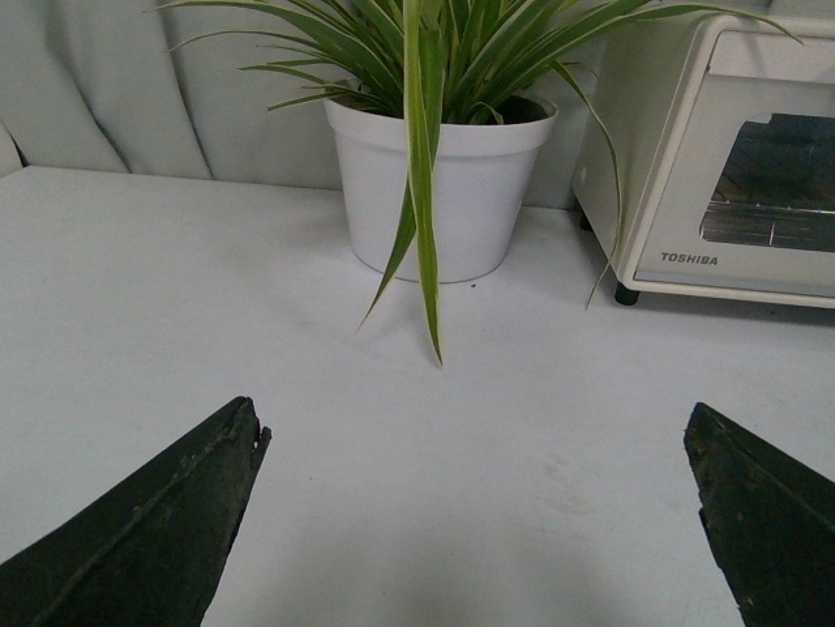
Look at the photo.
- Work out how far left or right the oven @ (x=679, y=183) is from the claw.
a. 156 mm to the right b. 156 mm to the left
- a
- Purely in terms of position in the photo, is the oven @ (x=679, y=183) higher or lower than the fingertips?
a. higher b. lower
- a
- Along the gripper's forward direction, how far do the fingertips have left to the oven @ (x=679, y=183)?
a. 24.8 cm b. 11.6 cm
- a
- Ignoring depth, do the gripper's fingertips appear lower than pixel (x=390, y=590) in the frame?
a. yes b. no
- b
